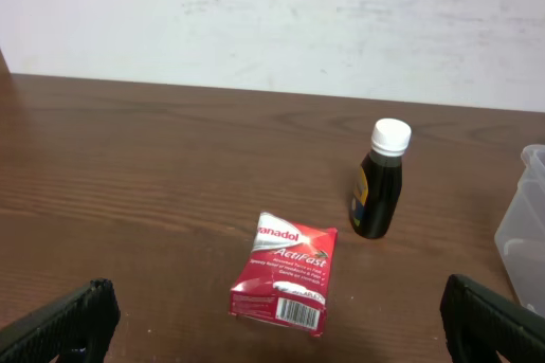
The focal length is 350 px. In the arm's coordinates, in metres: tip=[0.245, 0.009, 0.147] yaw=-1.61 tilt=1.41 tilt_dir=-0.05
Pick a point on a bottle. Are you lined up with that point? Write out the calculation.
Bottle: at (378, 184)
Spot straight below the gripper: below the picture
Offset right in the picture ≈ 0.096 m
Offset up in the picture ≈ 0.173 m
Picture right, in the arm's axes = (cos(yaw), sin(yaw)) = (cos(-1.61), sin(-1.61)) = (-0.039, -0.999)
Picture up, in the arm's axes = (-sin(yaw), cos(yaw)) = (0.999, -0.039)
Move = offset right · picture right + offset up · picture up = 0.096 · (-0.039, -0.999) + 0.173 · (0.999, -0.039) = (0.169, -0.103) m
New position = tip + move = (0.245, 0.009) + (0.169, -0.103) = (0.414, -0.094) m
Distance to move = √(0.169² + (-0.103)²) = 0.198 m
Lined up (within 0.02 m)? 0.198 ≥ 0.02, so no
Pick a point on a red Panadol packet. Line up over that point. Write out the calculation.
Red Panadol packet: at (279, 290)
Spot straight below the gripper: below the picture
Offset right in the picture ≈ 0.014 m
Offset up in the picture ≈ 0.091 m
Picture right, in the arm's axes = (cos(yaw), sin(yaw)) = (cos(-1.61), sin(-1.61)) = (-0.039, -0.999)
Picture up, in the arm's axes = (-sin(yaw), cos(yaw)) = (0.999, -0.039)
Move = offset right · picture right + offset up · picture up = 0.014 · (-0.039, -0.999) + 0.091 · (0.999, -0.039) = (0.090, -0.018) m
New position = tip + move = (0.245, 0.009) + (0.090, -0.018) = (0.335, -0.009) m
Distance to move = √(0.090² + (-0.018)²) = 0.092 m
Lined up to begin with (within 0.02 m)? 0.092 ≥ 0.02, so no
